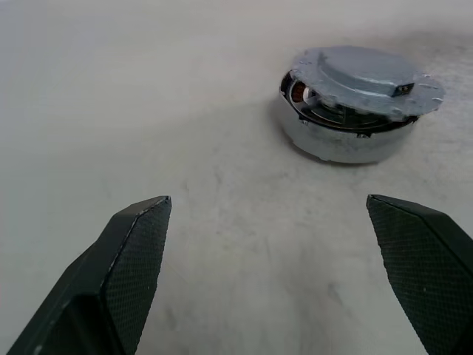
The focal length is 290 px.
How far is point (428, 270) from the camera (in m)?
0.071
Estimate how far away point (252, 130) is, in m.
0.214
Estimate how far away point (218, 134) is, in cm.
21.4
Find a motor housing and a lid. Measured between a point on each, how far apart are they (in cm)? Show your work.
Motor housing: pixel (336, 141), depth ≈ 17.1 cm
Lid: pixel (369, 77), depth ≈ 16.3 cm
Offset in the image plane ≈ 3.9 cm
Depth offset = 17.1 − 16.3 = 0.8 cm
Distance = √(offset in the image plane² + depth offset²) = √(3.9² + 0.8²) = 4.0 cm
